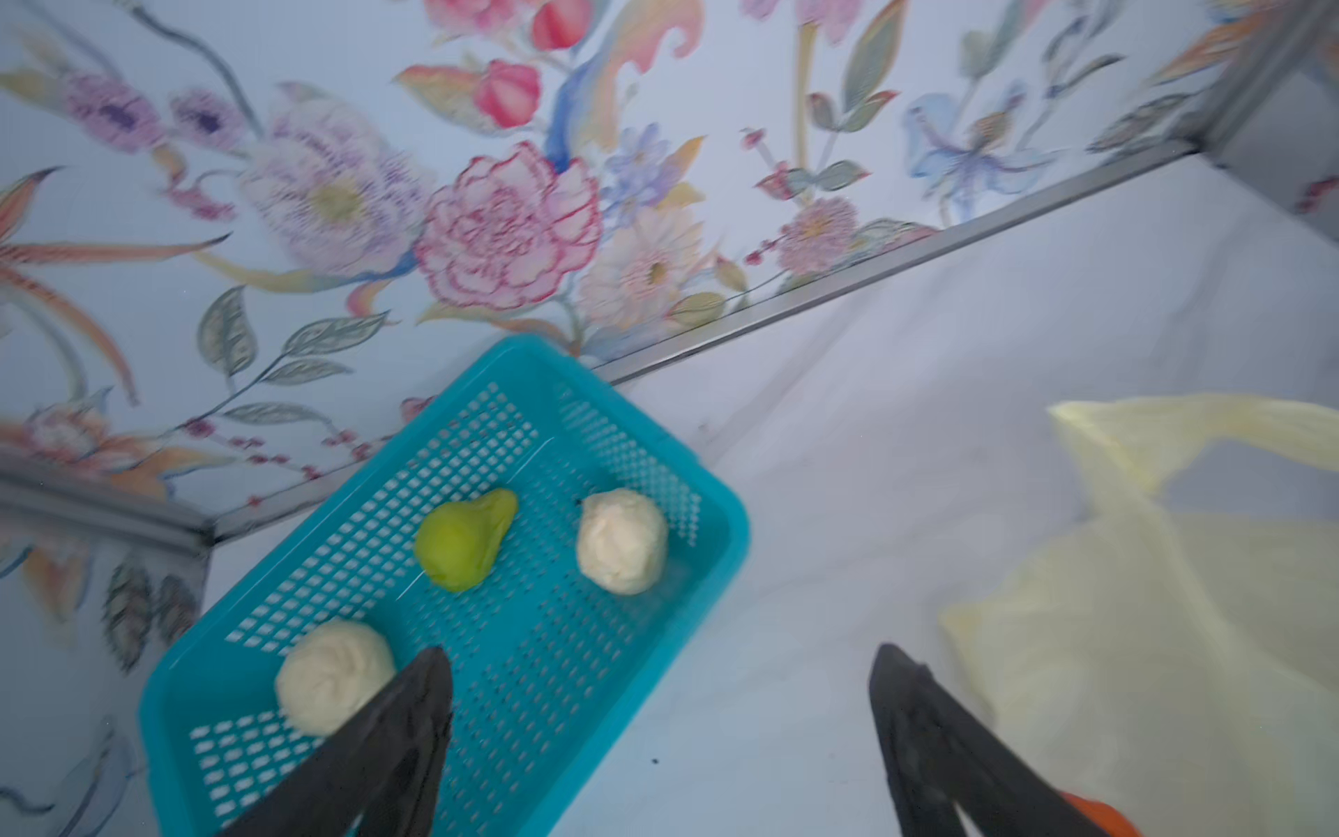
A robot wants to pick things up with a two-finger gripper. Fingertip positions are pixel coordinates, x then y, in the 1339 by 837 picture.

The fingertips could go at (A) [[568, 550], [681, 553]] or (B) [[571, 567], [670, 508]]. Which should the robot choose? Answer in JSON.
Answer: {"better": "A", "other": "blocked"}

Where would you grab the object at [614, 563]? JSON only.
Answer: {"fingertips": [[605, 485], [631, 601]]}

